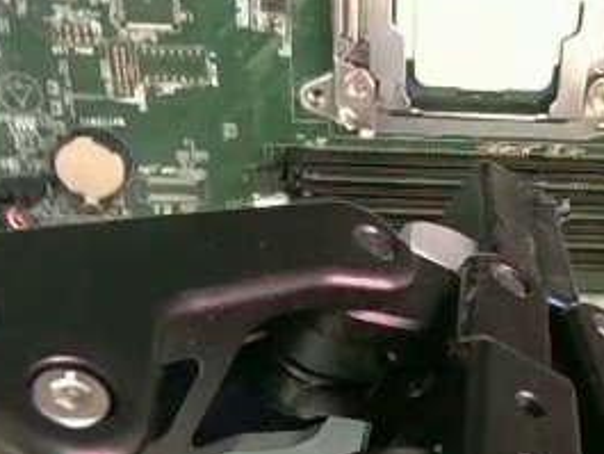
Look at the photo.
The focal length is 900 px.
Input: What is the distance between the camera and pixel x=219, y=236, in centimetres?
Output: 10.1 centimetres
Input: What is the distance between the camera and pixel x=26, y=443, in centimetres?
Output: 6.8 centimetres
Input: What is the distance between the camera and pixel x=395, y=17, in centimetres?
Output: 24.8 centimetres
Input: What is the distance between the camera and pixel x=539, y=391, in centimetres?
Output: 9.3 centimetres
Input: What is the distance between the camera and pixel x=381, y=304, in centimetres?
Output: 10.9 centimetres
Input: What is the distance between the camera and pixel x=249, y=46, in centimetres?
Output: 26.5 centimetres
